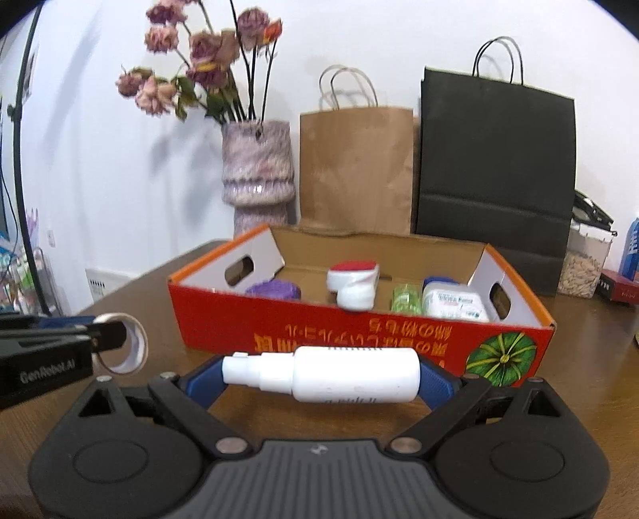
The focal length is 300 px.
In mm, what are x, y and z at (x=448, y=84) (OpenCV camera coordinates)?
(186, -298, 328)

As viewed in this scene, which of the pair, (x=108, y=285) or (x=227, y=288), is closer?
(x=227, y=288)

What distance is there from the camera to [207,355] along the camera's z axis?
26.6 cm

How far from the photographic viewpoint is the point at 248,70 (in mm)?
357

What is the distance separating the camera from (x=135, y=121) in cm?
61.9

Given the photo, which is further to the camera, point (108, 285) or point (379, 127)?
point (108, 285)

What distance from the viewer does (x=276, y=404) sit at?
21.4 centimetres

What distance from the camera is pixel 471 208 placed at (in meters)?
0.384

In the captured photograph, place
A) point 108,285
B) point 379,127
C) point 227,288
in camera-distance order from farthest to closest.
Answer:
point 108,285 → point 379,127 → point 227,288

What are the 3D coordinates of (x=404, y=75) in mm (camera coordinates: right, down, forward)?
(150, -385, 420)

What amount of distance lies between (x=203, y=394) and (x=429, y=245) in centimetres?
36.5

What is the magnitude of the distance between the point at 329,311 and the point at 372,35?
0.532 metres

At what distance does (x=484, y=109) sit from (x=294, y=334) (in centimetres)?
40.4

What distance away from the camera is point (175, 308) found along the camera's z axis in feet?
0.836

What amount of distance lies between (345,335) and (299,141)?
1.390 feet

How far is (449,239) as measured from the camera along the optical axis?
38.4 cm

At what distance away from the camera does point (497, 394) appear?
7.8 centimetres

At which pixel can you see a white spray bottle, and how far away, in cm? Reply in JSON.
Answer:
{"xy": [339, 373], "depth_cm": 12.4}
